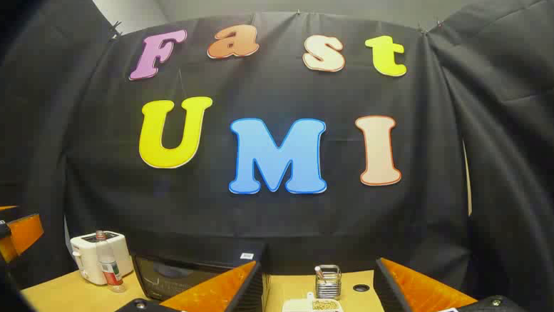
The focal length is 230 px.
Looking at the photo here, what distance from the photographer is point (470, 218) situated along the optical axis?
25.96 inches

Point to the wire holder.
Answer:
(327,280)

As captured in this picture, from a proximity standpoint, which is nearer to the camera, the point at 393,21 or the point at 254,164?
the point at 254,164

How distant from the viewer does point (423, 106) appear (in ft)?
2.838

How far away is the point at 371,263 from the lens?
73.1 cm

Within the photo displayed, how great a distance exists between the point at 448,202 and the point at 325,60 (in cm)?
89.2

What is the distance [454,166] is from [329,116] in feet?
1.955

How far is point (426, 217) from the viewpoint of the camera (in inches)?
28.87

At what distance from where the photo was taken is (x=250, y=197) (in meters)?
0.822

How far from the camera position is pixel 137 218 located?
2.728 feet

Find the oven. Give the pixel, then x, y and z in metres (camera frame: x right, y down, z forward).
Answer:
(192, 270), at (-0.211, 0.294, 0.444)

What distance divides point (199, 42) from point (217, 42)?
10.1 centimetres

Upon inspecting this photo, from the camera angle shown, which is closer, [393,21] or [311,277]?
[311,277]

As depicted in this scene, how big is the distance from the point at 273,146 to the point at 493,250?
100.1 cm

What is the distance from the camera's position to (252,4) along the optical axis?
1.188 metres

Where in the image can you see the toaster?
(88, 255)

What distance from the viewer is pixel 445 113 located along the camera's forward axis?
820 mm

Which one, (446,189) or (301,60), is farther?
(301,60)

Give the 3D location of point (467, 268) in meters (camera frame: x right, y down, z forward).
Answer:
(0.791, 0.543, 0.600)

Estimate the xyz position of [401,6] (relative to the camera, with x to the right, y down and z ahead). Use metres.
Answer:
(0.827, -1.280, 1.131)
